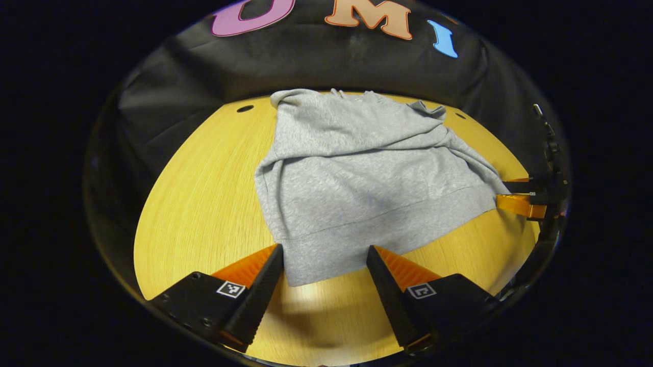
Between point (419, 108) and the yellow wooden table @ (204, 194), the distance is 18.1 in.
Out of point (315, 233) and the yellow wooden table @ (204, 194), the one further from the camera is the yellow wooden table @ (204, 194).
In this image, the depth of the grey sweatshirt @ (357, 178) is roughly 7.6 in.
